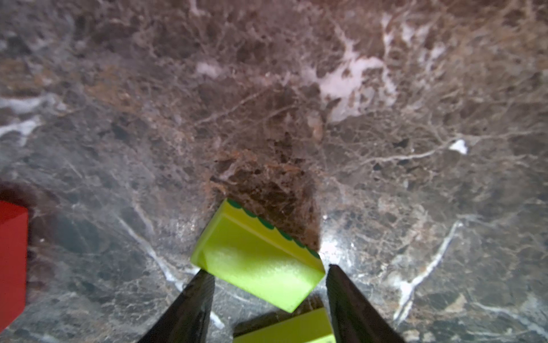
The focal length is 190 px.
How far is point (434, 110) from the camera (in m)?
0.09
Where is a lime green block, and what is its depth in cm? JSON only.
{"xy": [246, 251], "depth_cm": 8.5}
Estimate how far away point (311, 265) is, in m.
0.09
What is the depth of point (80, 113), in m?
0.08
